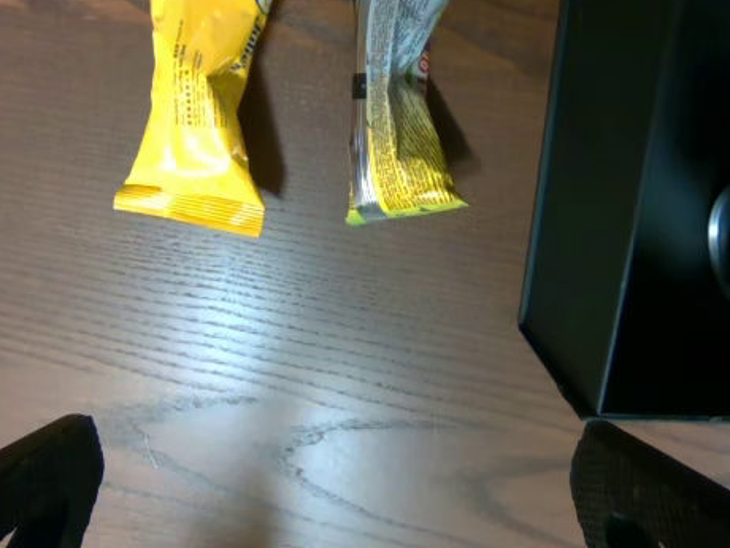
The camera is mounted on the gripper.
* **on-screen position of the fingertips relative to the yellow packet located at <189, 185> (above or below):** below
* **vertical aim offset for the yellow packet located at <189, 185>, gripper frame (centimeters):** 0.7 up
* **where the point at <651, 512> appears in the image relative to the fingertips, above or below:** below
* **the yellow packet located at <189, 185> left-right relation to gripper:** left
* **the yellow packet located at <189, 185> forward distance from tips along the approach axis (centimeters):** 13.7
